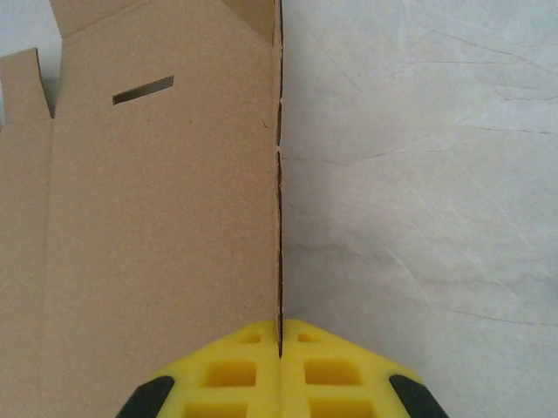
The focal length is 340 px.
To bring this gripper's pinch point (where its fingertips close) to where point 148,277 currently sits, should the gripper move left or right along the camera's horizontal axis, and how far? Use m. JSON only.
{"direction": "left", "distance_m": 0.052}

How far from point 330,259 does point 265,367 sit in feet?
0.28

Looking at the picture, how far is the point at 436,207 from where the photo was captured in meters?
0.14

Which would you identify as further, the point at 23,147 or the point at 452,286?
the point at 23,147

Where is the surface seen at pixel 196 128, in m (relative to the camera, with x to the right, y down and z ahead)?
(-0.031, -0.033, 0.137)

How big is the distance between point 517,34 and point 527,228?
81 millimetres

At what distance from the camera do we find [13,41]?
21.1 centimetres

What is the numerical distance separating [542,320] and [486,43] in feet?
0.38

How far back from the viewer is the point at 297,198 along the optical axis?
0.512 ft

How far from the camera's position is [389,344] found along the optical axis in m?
0.14

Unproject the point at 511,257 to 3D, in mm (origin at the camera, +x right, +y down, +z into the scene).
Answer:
(93, 18, 133)

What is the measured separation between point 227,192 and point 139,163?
0.04m

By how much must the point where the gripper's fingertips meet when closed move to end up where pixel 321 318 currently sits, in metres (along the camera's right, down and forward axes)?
(0.019, 0.012, 0.055)

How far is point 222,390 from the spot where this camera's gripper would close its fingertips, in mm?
34

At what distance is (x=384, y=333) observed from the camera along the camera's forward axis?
5.55 inches

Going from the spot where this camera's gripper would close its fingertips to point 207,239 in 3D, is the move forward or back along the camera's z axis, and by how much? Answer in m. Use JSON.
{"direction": "forward", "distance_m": 0.037}

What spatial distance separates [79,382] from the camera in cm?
14.1

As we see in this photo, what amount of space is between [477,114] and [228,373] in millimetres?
139

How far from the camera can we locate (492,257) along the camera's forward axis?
135 millimetres

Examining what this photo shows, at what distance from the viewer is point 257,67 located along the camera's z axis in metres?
0.13

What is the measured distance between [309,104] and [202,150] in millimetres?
57

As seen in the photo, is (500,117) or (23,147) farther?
(23,147)

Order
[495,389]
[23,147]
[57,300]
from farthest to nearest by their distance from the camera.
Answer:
[23,147]
[57,300]
[495,389]

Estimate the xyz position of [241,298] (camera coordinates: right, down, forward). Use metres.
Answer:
(-0.012, 0.032, 0.123)

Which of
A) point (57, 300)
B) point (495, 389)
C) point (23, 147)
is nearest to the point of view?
point (495, 389)

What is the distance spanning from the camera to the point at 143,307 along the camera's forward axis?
0.14 m

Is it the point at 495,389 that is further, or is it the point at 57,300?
the point at 57,300
